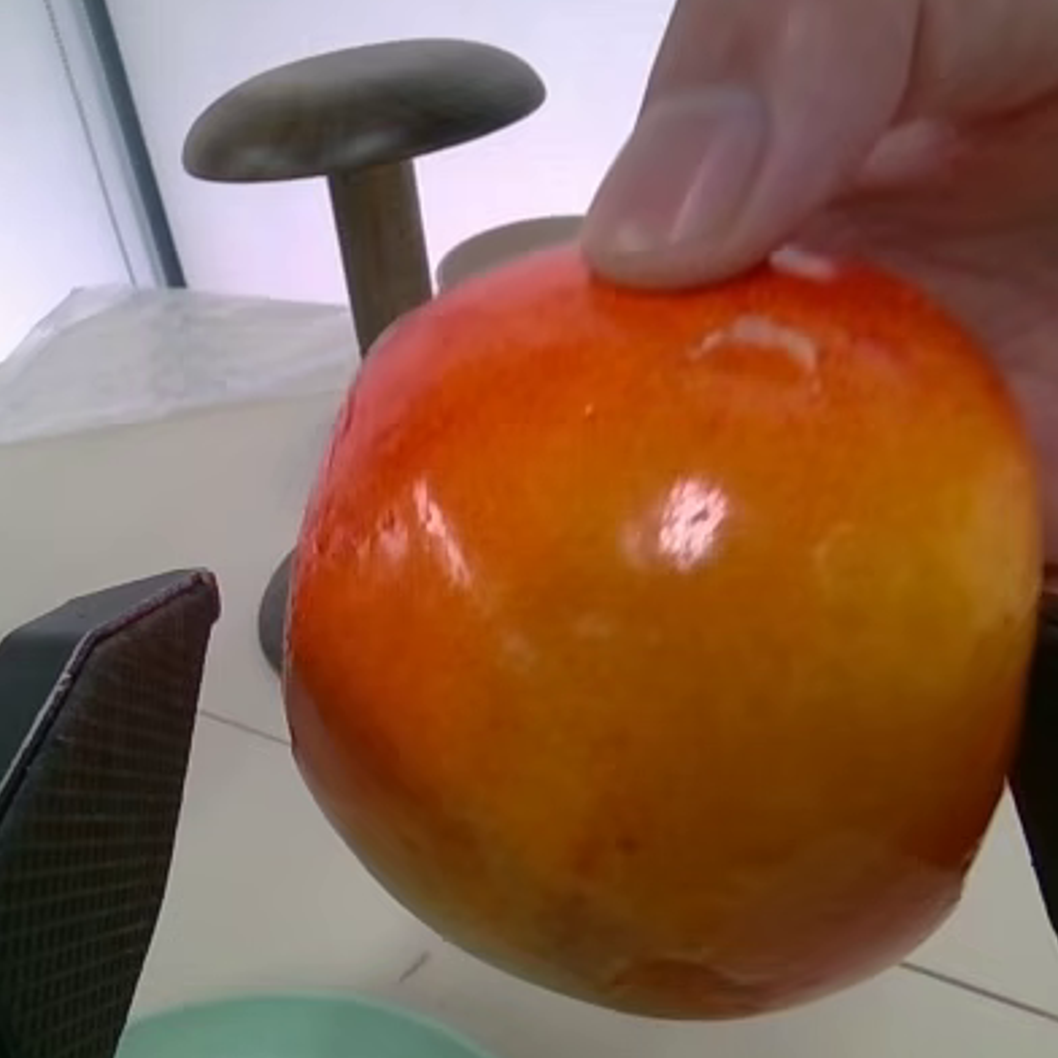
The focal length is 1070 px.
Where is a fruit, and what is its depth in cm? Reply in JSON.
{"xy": [659, 635], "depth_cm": 7.5}
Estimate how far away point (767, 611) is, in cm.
7.5
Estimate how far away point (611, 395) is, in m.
0.078
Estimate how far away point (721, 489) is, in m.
0.074
